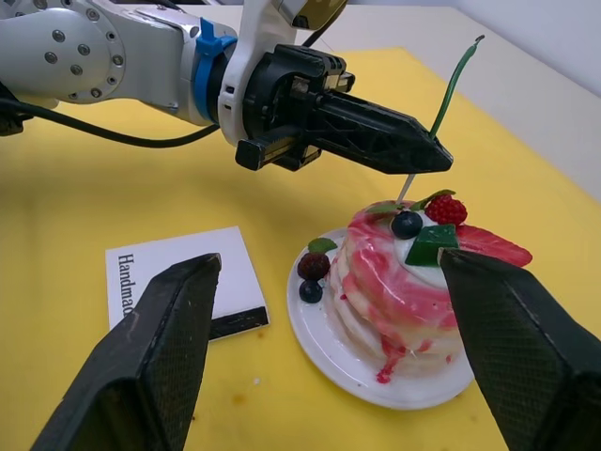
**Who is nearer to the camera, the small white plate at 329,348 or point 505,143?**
the small white plate at 329,348

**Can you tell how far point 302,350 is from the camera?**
20.9 centimetres

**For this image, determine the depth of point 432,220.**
18.4 centimetres

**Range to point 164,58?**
20.8 centimetres

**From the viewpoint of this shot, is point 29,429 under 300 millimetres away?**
yes

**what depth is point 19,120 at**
21.9 centimetres

